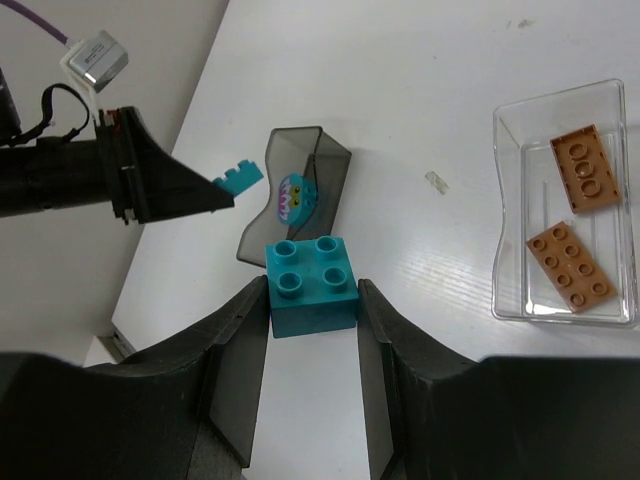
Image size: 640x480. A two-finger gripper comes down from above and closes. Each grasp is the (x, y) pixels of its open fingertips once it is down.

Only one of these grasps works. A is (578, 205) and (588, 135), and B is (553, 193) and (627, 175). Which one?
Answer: B

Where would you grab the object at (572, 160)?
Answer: [[547, 184], [626, 160]]

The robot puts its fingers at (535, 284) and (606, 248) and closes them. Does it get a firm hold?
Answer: Yes

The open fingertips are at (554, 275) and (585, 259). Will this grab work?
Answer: No

